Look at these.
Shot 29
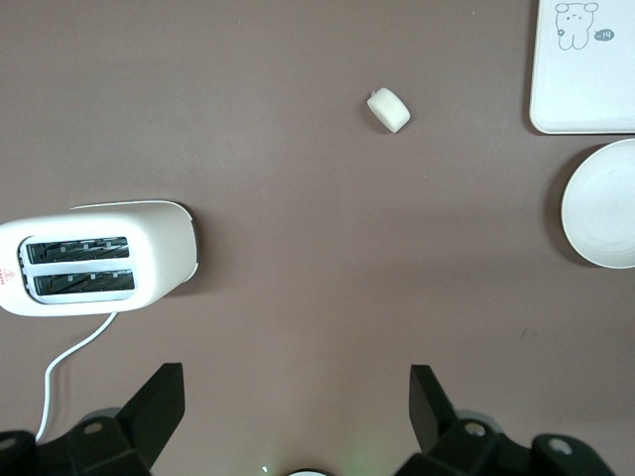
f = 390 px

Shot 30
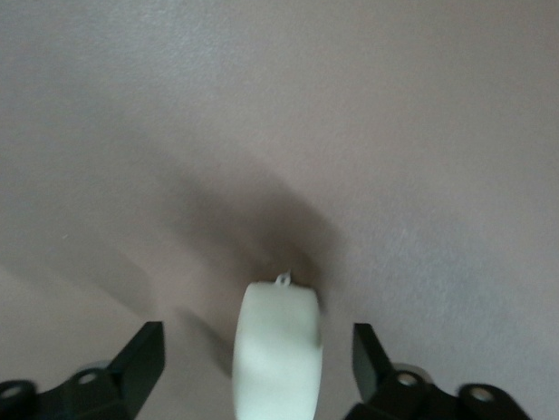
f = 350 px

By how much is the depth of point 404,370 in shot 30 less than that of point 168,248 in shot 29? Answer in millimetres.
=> 404 millimetres.
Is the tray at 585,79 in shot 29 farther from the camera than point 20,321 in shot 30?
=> Yes.
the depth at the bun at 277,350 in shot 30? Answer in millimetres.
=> 132 millimetres.
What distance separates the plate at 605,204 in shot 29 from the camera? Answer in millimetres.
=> 603 millimetres.
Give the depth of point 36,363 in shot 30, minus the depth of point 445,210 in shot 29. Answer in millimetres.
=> -439 millimetres.
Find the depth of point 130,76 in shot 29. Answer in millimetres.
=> 580 millimetres.
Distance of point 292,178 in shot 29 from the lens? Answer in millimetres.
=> 604 millimetres.
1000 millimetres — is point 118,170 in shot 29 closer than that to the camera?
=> Yes.
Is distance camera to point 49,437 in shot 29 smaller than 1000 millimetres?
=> Yes.
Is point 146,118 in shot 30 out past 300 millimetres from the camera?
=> No.
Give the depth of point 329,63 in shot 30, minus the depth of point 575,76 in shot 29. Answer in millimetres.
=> -421 millimetres.
